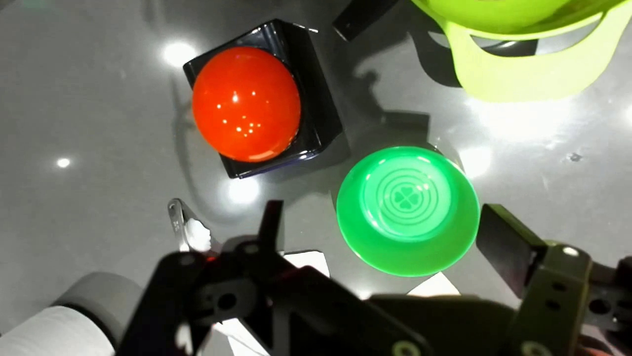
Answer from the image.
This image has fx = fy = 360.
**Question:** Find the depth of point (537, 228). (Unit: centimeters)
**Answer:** about 33.5 cm

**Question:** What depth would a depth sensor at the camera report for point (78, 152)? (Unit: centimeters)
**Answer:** about 45.5 cm

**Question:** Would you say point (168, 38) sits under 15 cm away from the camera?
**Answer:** no

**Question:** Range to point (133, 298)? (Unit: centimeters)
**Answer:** about 50.4 cm

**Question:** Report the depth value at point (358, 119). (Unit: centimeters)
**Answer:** about 34.7 cm

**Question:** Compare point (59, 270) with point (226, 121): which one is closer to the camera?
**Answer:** point (226, 121)

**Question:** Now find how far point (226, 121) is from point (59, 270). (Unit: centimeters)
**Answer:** about 44.9 cm

